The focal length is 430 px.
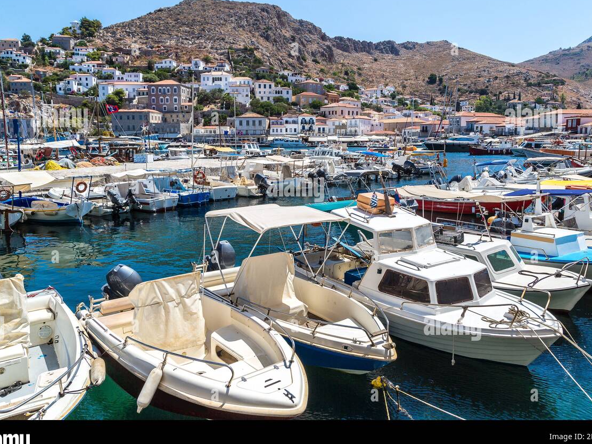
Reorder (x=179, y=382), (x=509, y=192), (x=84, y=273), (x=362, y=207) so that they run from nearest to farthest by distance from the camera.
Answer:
(x=179, y=382) → (x=362, y=207) → (x=84, y=273) → (x=509, y=192)

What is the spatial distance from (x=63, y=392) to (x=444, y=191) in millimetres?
15440

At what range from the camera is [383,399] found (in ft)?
28.3

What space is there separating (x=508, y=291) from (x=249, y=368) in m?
7.94

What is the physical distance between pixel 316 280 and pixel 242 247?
965cm

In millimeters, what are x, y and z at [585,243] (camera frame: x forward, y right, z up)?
(14710, 9772, -707)

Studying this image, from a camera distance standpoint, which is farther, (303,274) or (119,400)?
(303,274)

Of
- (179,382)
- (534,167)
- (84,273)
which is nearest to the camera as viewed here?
(179,382)

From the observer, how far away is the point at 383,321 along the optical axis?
1025 centimetres

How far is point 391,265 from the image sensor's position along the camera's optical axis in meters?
10.5

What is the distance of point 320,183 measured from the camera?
38409mm

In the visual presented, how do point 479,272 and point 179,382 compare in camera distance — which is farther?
point 479,272

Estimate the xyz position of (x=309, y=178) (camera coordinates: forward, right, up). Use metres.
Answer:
(38.27, 1.20, 3.88)

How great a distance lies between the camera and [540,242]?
14081 mm

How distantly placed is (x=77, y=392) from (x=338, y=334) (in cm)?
477

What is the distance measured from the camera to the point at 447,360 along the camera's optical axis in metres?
9.89

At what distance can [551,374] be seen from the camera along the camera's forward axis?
9.63m

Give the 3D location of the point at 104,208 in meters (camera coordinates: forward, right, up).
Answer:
(26.93, -11.90, 0.81)

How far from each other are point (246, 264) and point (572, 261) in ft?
33.7

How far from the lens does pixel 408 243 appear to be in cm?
1122

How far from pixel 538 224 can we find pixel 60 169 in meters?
35.2

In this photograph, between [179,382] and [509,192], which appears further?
[509,192]

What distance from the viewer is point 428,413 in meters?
8.22
